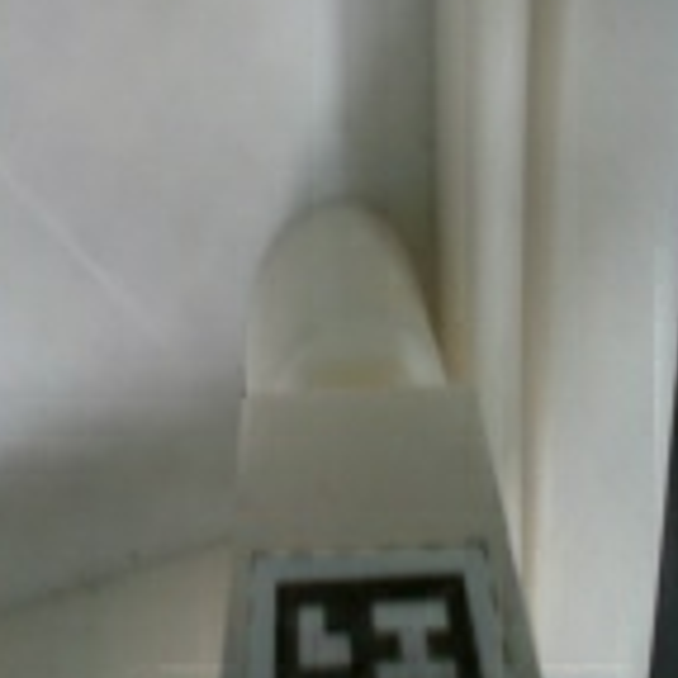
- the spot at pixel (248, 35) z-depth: 12.0 cm.
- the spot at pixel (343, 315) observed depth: 11.3 cm.
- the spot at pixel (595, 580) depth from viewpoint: 12.5 cm.
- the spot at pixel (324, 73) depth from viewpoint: 12.3 cm.
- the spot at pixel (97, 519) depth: 13.7 cm.
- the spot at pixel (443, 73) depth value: 11.9 cm.
